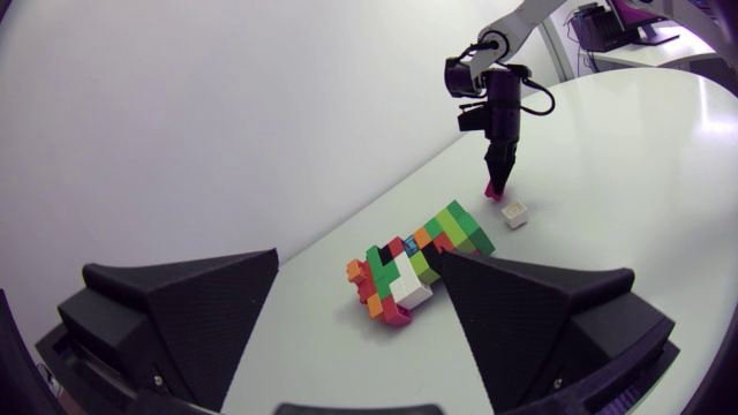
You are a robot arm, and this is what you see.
Input: Which is nearer to us in this shot, the magenta brick at (492,190) or the spot at pixel (175,55)?
Output: magenta brick at (492,190)
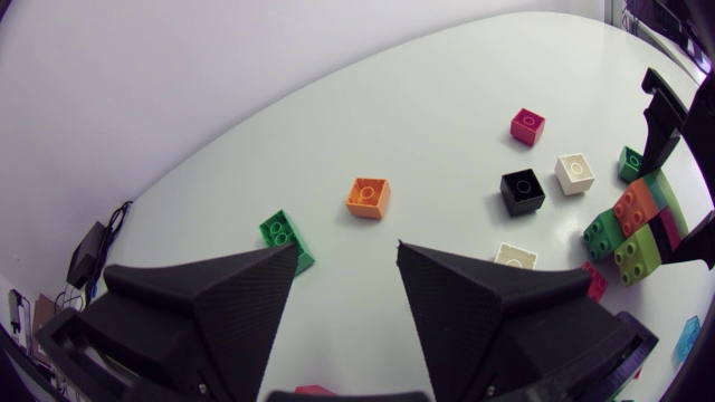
Input: Which is nearer to us in this shot, the small orange brick at (366,197) or the black brick at (522,191)?
Output: black brick
